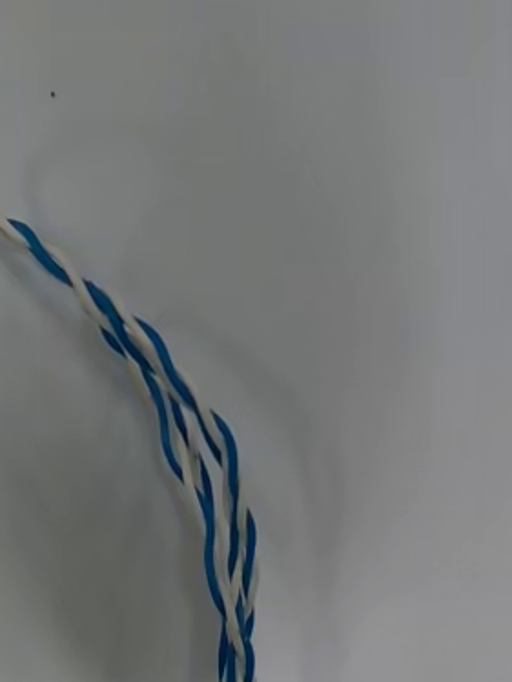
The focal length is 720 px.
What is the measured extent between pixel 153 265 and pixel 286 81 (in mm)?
29

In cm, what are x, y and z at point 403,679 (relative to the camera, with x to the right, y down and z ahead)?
(2.5, 5.6, 11.4)

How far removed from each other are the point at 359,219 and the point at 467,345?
0.079ft

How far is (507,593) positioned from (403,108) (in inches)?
2.99

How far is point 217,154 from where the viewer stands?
0.096 meters

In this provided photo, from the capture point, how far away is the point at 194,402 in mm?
101

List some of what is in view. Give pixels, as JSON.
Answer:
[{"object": "twisted blue-and-white cable", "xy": [184, 431]}]

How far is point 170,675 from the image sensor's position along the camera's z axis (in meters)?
0.108

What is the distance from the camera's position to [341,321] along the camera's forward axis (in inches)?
4.00

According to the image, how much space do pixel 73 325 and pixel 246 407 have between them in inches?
1.04

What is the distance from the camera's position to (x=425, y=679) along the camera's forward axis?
0.376 ft

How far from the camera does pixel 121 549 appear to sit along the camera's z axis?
0.339 ft

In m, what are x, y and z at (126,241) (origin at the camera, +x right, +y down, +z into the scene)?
(-0.017, -0.013, 0.096)

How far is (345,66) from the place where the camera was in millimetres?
96

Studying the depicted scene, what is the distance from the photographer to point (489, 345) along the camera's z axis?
4.13 inches
